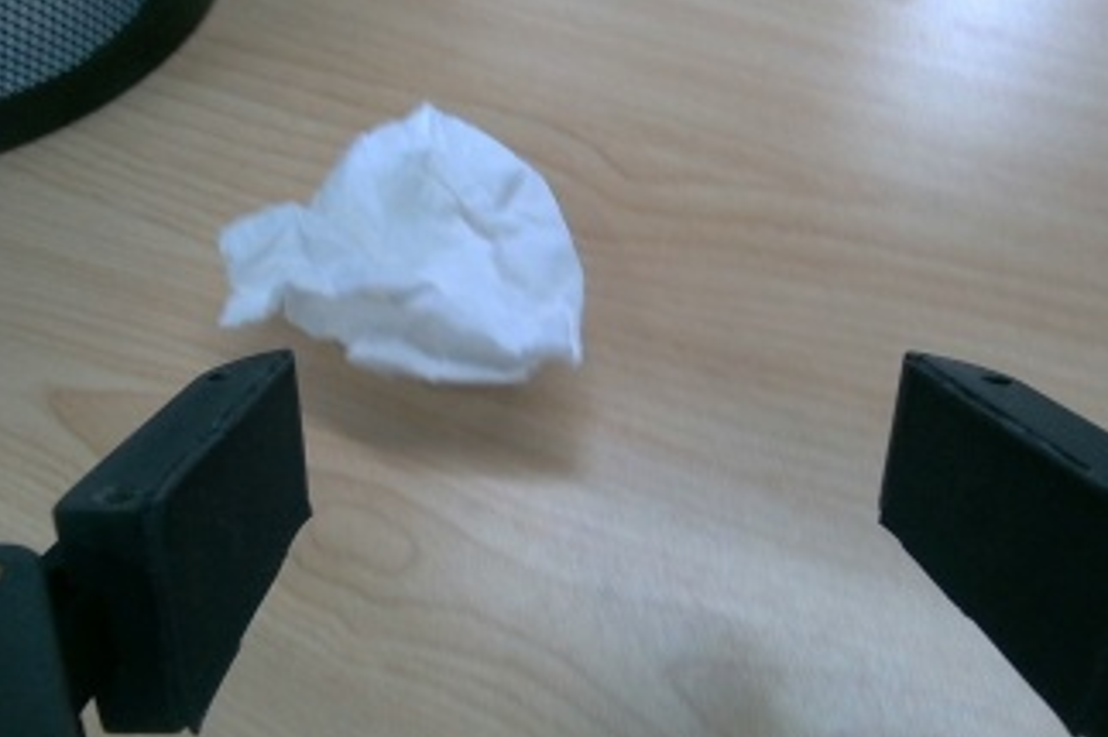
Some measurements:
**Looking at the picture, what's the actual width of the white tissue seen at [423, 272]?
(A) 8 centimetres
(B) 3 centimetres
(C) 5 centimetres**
A

